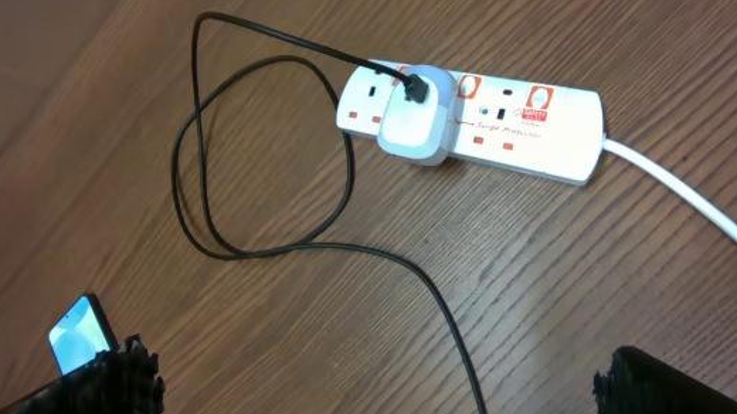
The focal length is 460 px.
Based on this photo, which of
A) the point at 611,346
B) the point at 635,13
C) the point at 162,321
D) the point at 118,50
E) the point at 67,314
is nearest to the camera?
the point at 611,346

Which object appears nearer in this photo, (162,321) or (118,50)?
(162,321)

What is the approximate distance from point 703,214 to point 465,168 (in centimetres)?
16.4

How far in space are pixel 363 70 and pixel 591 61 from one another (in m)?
0.179

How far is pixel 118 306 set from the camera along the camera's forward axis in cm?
49.5

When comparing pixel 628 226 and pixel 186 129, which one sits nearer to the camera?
pixel 628 226

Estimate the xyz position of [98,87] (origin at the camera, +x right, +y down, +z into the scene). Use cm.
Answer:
(-32.5, -14.5, 56.3)

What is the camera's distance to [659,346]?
293 mm

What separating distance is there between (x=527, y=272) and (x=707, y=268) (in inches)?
4.45

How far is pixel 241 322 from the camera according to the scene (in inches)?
16.86

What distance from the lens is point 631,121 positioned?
12.51 inches

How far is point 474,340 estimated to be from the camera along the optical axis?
0.342 m

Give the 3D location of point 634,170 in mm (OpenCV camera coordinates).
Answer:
(186, -25, 313)

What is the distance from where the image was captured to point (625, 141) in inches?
12.51

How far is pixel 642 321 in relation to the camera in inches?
11.77

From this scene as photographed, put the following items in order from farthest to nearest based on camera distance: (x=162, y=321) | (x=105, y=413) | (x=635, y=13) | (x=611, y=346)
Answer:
1. (x=162, y=321)
2. (x=635, y=13)
3. (x=611, y=346)
4. (x=105, y=413)

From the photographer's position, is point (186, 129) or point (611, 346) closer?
point (611, 346)

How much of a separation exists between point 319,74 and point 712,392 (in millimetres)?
405

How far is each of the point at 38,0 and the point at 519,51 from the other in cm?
53.5

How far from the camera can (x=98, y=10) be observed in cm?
57.2

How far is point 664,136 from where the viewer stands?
0.308m

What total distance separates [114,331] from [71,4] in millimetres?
384

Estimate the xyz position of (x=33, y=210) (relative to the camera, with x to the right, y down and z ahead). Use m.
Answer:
(-0.412, 0.004, 0.579)
